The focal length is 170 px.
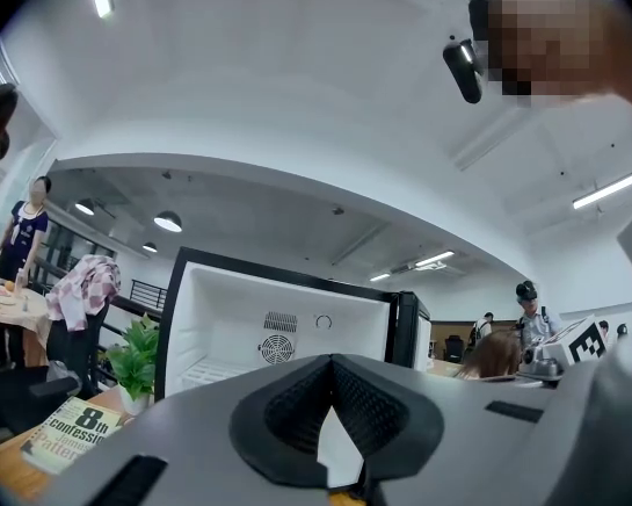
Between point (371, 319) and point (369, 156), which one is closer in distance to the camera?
point (371, 319)

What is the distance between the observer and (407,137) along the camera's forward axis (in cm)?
183.0

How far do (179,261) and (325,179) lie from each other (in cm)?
126.0

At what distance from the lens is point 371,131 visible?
1.70 meters

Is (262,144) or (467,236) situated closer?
(262,144)

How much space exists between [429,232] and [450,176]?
1.04m

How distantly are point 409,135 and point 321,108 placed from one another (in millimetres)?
1139

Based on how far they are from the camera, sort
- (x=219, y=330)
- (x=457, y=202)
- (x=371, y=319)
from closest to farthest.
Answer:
(x=371, y=319)
(x=219, y=330)
(x=457, y=202)

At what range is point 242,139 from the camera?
4.287ft

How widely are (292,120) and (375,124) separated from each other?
951 mm

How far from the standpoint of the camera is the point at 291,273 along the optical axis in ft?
0.97

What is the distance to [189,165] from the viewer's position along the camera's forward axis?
1258 mm

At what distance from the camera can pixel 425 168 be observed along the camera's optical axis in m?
1.74

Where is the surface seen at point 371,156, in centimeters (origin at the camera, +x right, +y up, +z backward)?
(52.8, 95.8, -156.6)

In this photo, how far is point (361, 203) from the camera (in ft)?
4.70

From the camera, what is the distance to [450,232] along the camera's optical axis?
1.51 m

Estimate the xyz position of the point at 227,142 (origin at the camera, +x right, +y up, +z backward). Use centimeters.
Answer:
(-73.2, 92.3, -127.0)

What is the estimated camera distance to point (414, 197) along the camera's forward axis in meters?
1.53

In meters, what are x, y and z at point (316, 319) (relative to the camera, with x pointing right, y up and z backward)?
(-0.002, -0.191, -0.478)

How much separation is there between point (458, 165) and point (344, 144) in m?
1.74

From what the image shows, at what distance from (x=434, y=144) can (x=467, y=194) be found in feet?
2.71

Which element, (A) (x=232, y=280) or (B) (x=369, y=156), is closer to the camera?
(A) (x=232, y=280)

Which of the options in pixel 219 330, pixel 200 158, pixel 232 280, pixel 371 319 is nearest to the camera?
pixel 232 280
